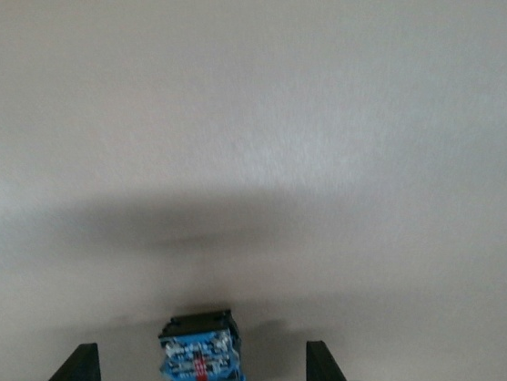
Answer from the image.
Question: What's the move from fingertips to the button seen at (198, 369), per gripper axis?
Answer: Left 0.001 meters, down 0.004 meters, back 0.011 meters.

